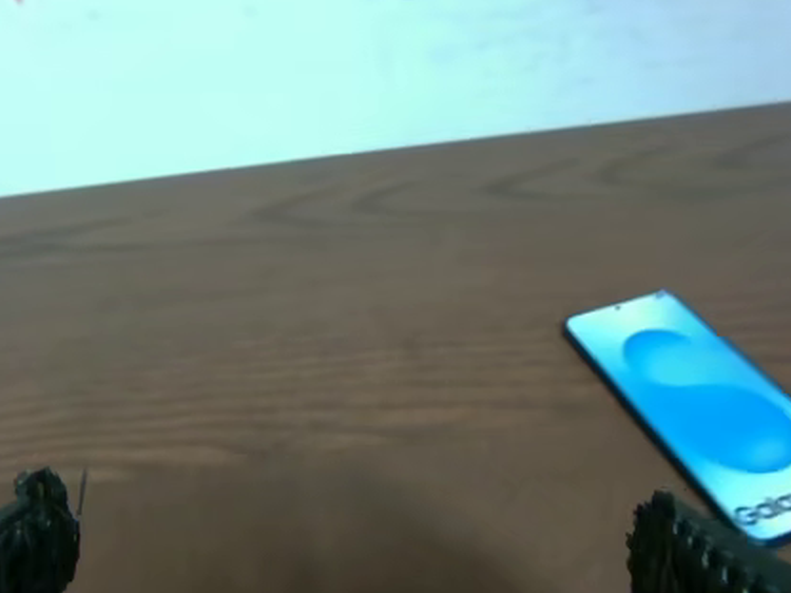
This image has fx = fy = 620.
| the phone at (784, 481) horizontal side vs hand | Right. |
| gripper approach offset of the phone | 14 cm. |
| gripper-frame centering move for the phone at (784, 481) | 19 cm right and 11 cm down. |
